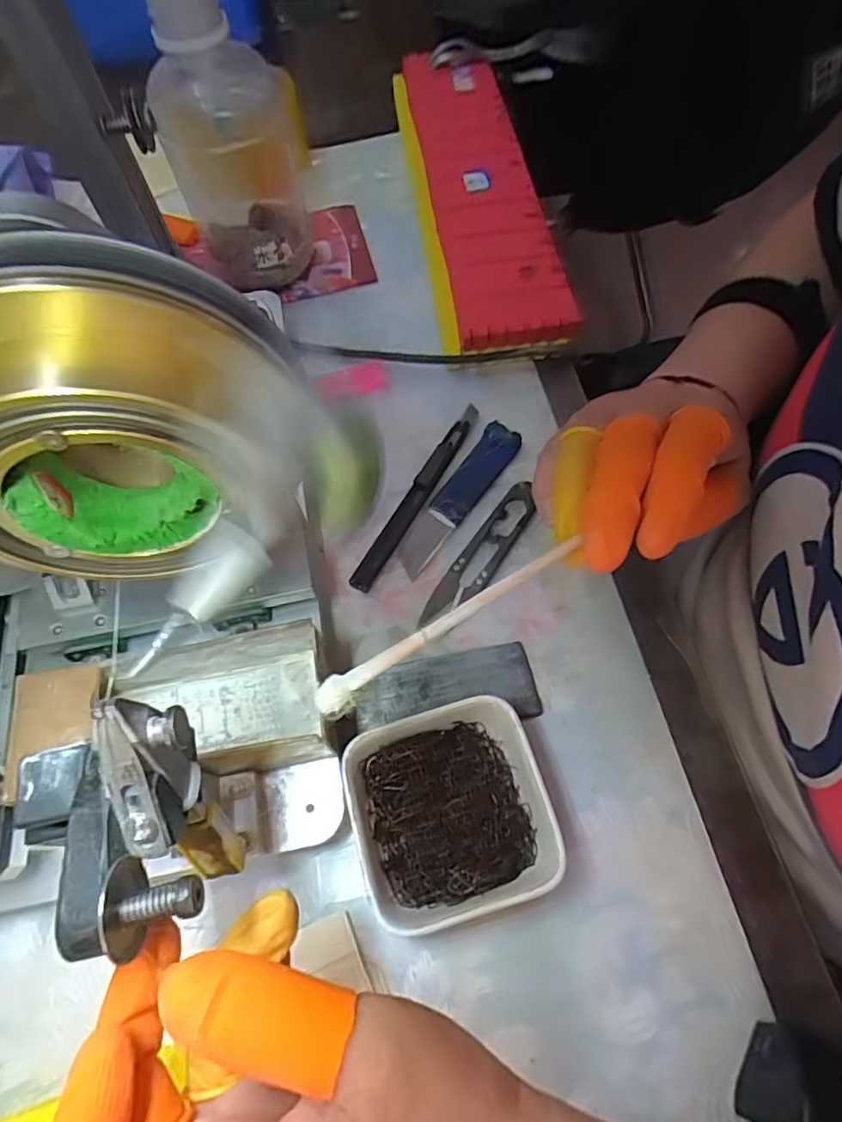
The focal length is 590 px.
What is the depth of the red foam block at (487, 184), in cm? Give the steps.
Edges: (425, 52), (483, 351)
Actual span parallel to the image plane ≈ 22.5 cm
Span in pixels = √((483 - 425)² + (351 - 52)²) = 305 px
Depth = focal length · actual span / span in pixels = 590 · 22.5 / 305 = 43.5 cm
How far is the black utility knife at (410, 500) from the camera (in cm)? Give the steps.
Edges: (474, 407), (356, 590)
Actual span parallel to the image plane ≈ 12.7 cm
Span in pixels = √((474 - 356)² + (590 - 407)²) = 218 px
Depth = focal length · actual span / span in pixels = 590 · 12.7 / 218 = 34.4 cm
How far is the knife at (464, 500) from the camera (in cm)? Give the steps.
Edges: (509, 429), (404, 570)
Actual span parallel to the image plane ≈ 10.1 cm
Span in pixels = √((509 - 404)² + (570 - 429)²) = 176 px
Depth = focal length · actual span / span in pixels = 590 · 10.1 / 176 = 33.9 cm
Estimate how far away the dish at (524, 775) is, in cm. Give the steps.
Edges: (416, 714), (482, 916)
Actual span parallel to the image plane ≈ 9.3 cm
Span in pixels = √((482 - 416)² + (916 - 714)²) = 213 px
Depth = focal length · actual span / span in pixels = 590 · 9.3 / 213 = 25.8 cm
